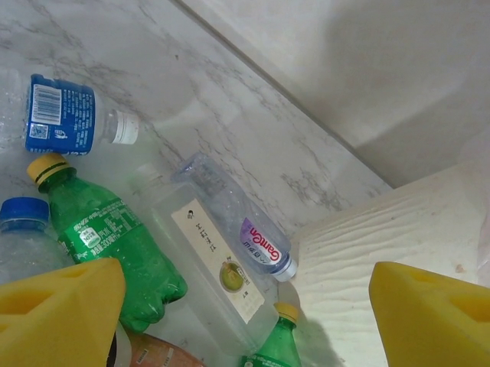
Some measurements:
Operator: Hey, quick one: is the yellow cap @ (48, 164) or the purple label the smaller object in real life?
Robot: The yellow cap.
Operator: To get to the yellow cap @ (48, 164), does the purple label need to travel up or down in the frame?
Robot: Up.
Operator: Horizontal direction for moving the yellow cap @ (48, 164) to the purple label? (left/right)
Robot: Right.
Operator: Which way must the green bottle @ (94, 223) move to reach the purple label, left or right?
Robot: Right.
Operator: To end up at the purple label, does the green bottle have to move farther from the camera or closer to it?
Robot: Farther.
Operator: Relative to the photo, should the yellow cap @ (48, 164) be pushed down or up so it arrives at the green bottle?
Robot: Down.
